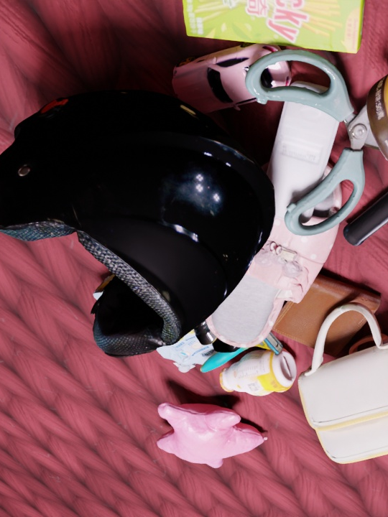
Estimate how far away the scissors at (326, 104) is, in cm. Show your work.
Edge pixels: (286, 49), (336, 225)
Physical size across the line of sight ≈ 17.0 cm
Size in the image = √((336 − 286)² + (225 − 49)²) = 183 px
Focal length ≈ 660 px
Depth = focal length × physical size ÷ size in the image = 660 × 17.0 ÷ 183 = 61.3 cm
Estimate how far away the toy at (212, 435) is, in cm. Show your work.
Edge pixels: (157, 411), (267, 437)
Physical size across the line of sight ≈ 18.1 cm
Size in the image = √((267 − 157)² + (437 − 411)²) = 113 px
Depth = focal length × physical size ÷ size in the image = 660 × 18.1 ÷ 113 = 105.7 cm
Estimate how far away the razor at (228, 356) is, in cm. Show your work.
Edge pixels: (201, 366), (282, 345)
Physical size across the line of sight ≈ 11.3 cm
Size in the image = √((282 − 201)² + (366 − 345)²) = 84 px
Depth = focal length × physical size ÷ size in the image = 660 × 11.3 ÷ 84 = 88.8 cm
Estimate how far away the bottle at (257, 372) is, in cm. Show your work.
Edge pixels: (220, 373), (296, 373)
Physical size across the line of sight ≈ 10.6 cm
Size in the image = 296 − 220 = 76 px
Depth = focal length × physical size ÷ size in the image = 660 × 10.6 ÷ 76 = 92.1 cm
